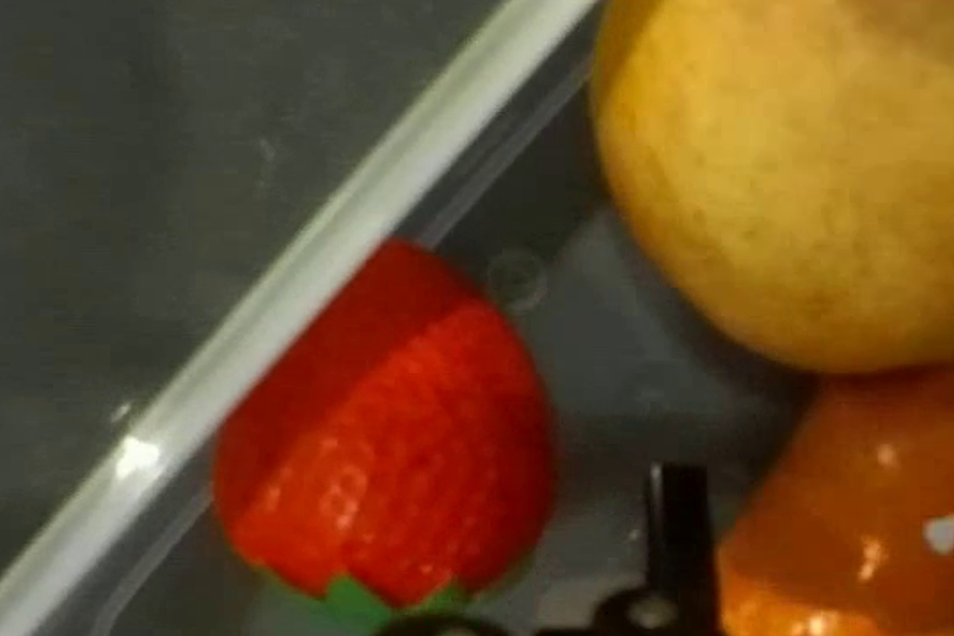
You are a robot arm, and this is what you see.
**What's the distance from my viewpoint to the pear, in inches? Roughly is fine. Leave out the unit.**
5

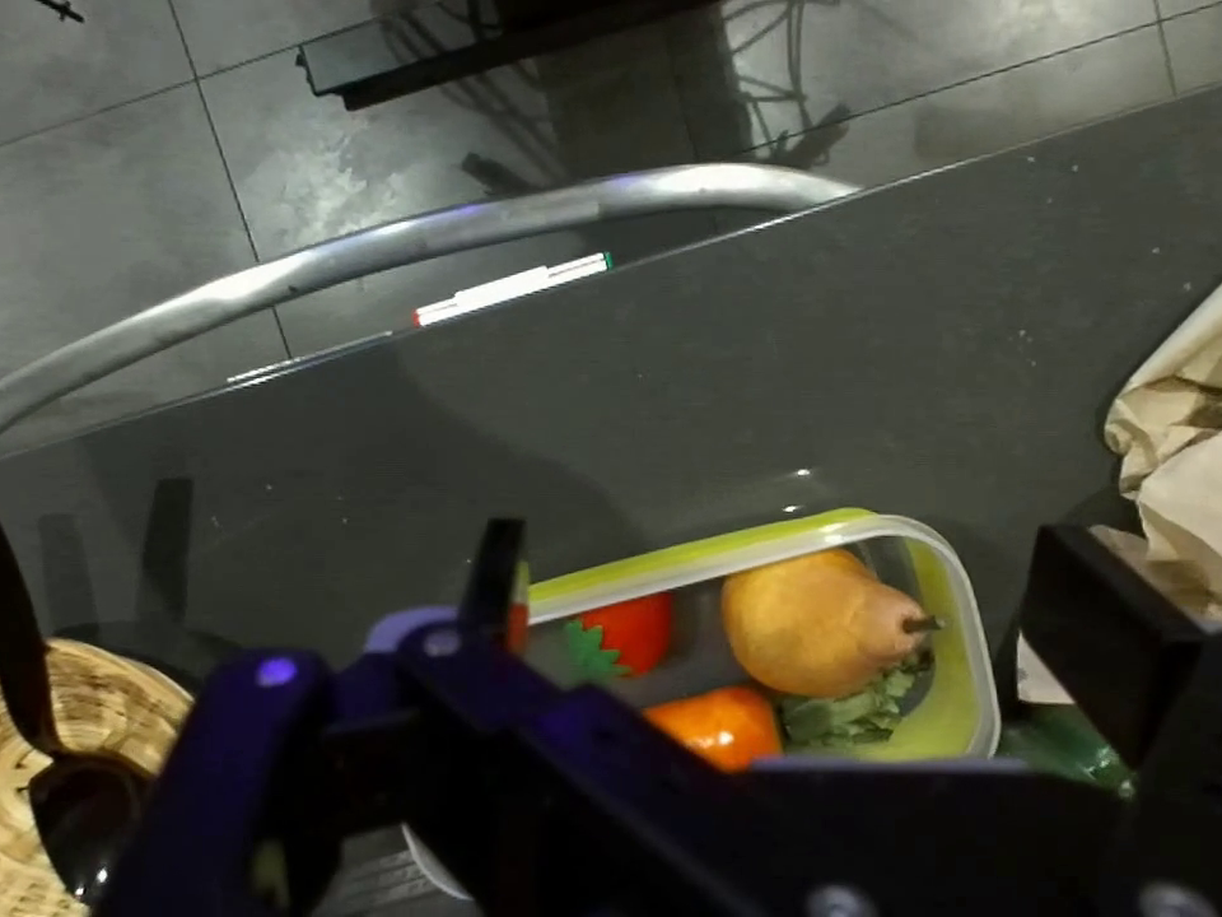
**What's the distance from my viewpoint to the pear, in inches? Roughly is fine. Leave out the unit.**
13

